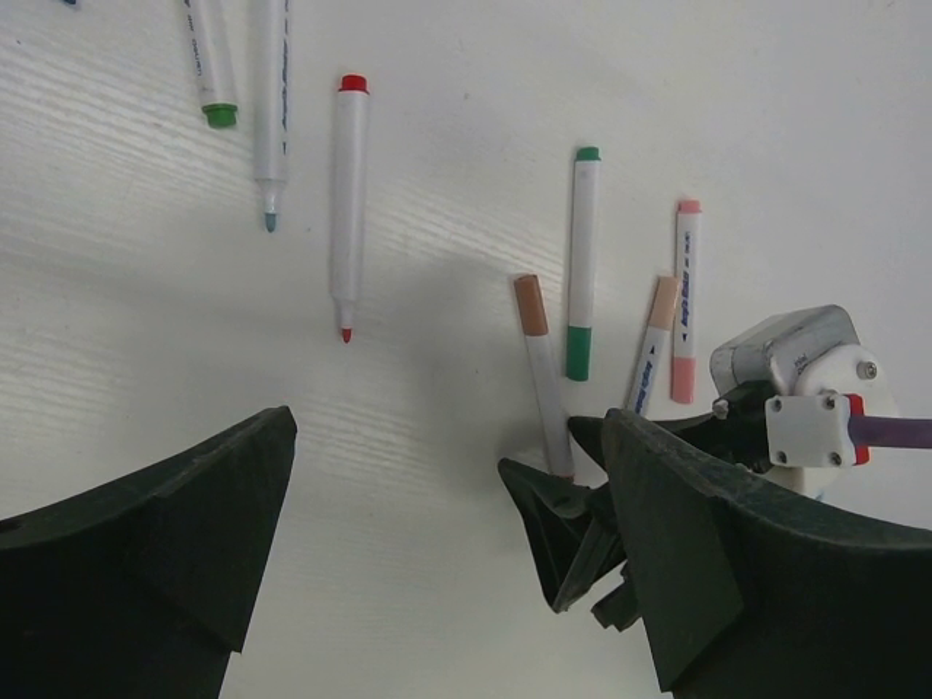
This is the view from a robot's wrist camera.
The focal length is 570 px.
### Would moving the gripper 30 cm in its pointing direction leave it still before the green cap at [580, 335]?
No.

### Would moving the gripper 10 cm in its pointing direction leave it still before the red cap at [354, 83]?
Yes.

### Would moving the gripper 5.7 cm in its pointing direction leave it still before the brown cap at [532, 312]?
Yes.

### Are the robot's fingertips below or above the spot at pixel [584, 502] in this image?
Above.

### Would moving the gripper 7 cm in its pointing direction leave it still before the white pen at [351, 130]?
Yes.

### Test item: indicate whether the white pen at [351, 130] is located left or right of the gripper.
Left.

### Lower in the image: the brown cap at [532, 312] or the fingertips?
The fingertips.

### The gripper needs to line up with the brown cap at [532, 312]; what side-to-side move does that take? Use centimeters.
Right 3.8 cm.

